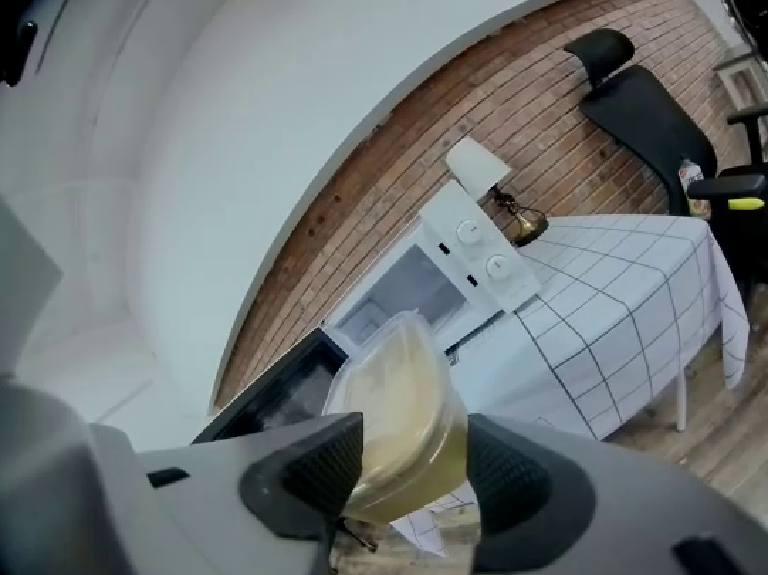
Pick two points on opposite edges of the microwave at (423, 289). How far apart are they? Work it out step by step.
Actual span ≈ 23.8 cm
Edges: (385, 250), (468, 334)
Span in pixels = √((468 − 385)² + (334 − 250)²) = 118 px
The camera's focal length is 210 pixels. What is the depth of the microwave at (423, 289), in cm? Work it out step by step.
Distance = focal length × actual span ÷ span in pixels = 210 × 23.8 ÷ 118 = 42.4 cm
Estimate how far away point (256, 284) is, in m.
0.93
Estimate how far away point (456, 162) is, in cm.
58.0
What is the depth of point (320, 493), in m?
0.07
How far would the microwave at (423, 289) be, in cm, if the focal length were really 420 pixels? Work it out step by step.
Distance = focal length × actual span ÷ span in pixels = 420 × 23.8 ÷ 118 = 84.7 cm
